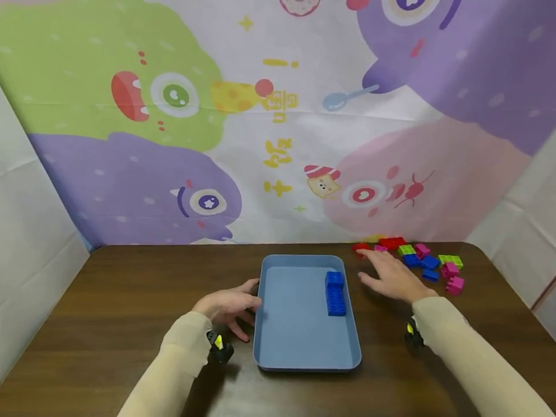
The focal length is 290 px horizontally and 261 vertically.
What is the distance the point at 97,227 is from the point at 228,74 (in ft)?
1.731

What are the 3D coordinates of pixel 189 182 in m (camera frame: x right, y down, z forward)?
(-0.185, -0.061, 0.618)

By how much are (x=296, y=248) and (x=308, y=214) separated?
0.513ft

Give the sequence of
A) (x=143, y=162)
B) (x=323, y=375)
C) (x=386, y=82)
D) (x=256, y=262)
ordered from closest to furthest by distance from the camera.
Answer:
(x=386, y=82) → (x=323, y=375) → (x=143, y=162) → (x=256, y=262)

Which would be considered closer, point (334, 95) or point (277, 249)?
point (334, 95)

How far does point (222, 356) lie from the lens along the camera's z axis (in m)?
0.466

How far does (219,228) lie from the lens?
2.388ft

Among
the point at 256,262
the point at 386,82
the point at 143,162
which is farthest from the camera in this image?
the point at 256,262

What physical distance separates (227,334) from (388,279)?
32.9 cm

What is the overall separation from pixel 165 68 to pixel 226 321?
488 millimetres

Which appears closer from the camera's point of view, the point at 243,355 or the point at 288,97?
the point at 288,97

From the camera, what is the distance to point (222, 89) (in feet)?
1.531

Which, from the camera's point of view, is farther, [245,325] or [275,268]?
[275,268]

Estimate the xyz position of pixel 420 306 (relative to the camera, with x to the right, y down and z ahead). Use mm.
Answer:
(238, 181, 480)

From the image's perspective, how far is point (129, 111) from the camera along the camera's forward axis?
50.3 cm

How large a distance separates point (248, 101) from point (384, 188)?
0.331 metres

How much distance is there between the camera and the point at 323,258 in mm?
679

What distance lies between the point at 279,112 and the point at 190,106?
0.155 m

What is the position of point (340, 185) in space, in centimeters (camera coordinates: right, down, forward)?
(12.8, -5.2, 59.2)

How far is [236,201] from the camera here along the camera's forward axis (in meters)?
0.660

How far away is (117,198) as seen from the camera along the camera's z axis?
0.649 metres

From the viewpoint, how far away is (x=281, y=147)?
54.5cm

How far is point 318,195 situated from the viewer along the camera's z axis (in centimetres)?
61.5
